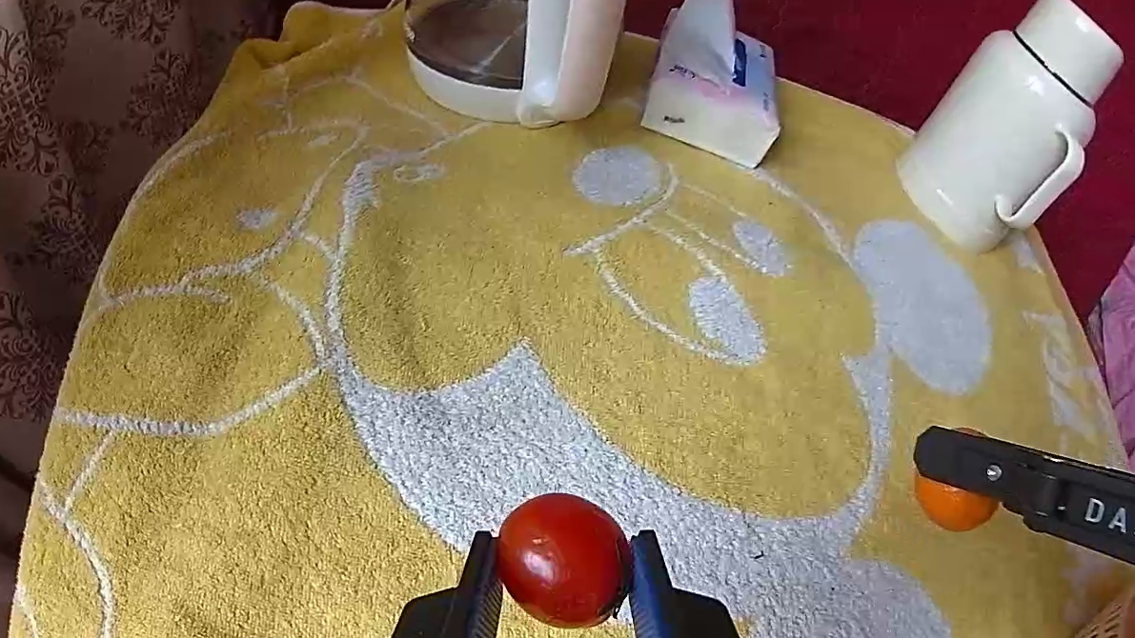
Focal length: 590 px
Relative to the yellow towel at <371, 318>, the red round fruit at <561, 554> in camera depth is closer.
To place the red round fruit at <561, 554> at the yellow towel at <371, 318>, the robot would have to move it horizontally to the left in the image.
In image terms, the vertical direction the yellow towel at <371, 318> must move to reach the red round fruit at <561, 554> is down.
